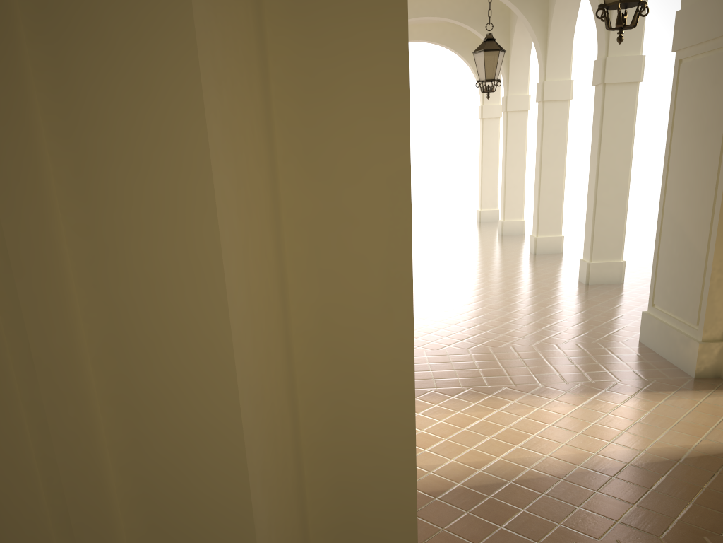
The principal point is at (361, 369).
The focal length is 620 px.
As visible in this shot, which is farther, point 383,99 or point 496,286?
point 496,286

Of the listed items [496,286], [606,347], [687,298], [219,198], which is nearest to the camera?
[219,198]

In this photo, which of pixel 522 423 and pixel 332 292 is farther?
pixel 522 423

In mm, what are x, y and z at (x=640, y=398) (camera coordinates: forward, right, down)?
(6630, 2994, 301)

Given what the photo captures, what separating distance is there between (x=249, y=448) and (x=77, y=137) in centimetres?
71

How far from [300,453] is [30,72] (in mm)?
1567

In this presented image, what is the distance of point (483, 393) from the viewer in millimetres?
6970

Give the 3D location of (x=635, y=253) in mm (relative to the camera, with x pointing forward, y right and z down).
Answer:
(15088, 6694, -2847)

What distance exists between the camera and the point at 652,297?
322 inches

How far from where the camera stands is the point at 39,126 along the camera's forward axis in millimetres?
1126

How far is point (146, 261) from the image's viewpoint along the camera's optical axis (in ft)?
4.01

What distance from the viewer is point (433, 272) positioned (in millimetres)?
13960

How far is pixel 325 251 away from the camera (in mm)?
2204

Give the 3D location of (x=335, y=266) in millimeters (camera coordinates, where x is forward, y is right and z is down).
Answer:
(2221, -95, -373)

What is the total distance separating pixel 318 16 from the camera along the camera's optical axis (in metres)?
1.96

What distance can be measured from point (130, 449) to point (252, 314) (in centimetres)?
42

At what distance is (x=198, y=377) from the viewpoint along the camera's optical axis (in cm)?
130

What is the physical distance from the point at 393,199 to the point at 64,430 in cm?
138

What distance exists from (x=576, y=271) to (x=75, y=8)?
13.4 m

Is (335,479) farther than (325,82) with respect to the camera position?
Yes

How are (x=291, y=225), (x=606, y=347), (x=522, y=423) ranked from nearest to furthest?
(x=291, y=225)
(x=522, y=423)
(x=606, y=347)

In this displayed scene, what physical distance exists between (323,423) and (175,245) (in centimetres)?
131

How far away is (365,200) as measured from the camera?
215 centimetres
